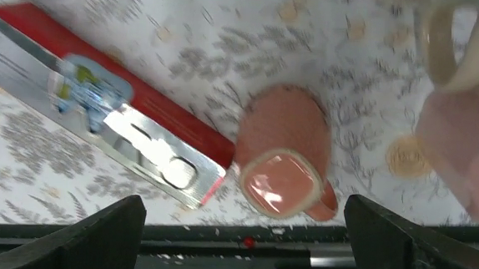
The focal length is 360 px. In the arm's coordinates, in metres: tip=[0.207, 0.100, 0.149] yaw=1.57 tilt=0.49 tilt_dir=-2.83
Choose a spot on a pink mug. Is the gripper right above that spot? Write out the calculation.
Pink mug: at (283, 146)
Where the gripper would land: (258, 162)
Offset right in the image ~ 0.012 m
Offset up in the image ~ 0.007 m
Image right, in the arm's axes = (cos(yaw), sin(yaw)) = (cos(1.57), sin(1.57)) = (0.001, 1.000)
Image up, in the arm's axes = (-sin(yaw), cos(yaw)) = (-1.000, 0.001)
Move = offset right * image right + offset up * image up = 0.012 * (0.001, 1.000) + 0.007 * (-1.000, 0.001) = (-0.007, 0.012) m
New position = tip + move = (0.207, 0.100) + (-0.007, 0.012) = (0.200, 0.112) m
Distance to move = sqrt((-0.007)**2 + 0.012**2) = 0.014 m
Lined up (within 0.02 m)? 0.014 < 0.02, so yes
